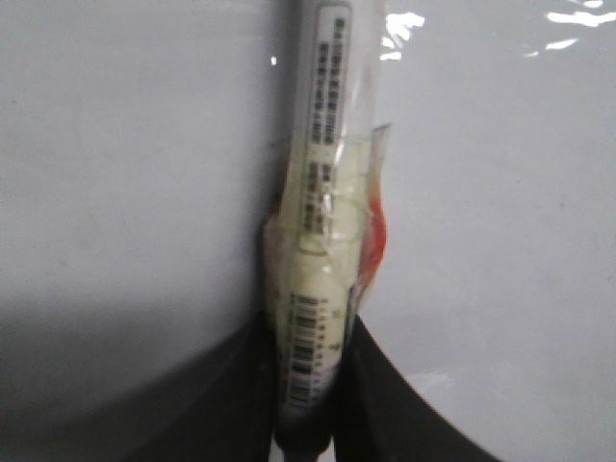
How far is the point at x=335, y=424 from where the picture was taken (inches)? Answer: The camera is 3.9 inches from the point at x=335, y=424.
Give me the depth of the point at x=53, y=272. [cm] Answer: It's about 10.4 centimetres away.
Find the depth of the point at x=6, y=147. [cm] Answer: It's about 9.4 centimetres away.
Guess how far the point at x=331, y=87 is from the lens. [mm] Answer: It's about 81 millimetres away.
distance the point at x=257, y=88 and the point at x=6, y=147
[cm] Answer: It comes to 5.0 centimetres.
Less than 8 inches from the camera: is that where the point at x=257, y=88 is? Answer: yes
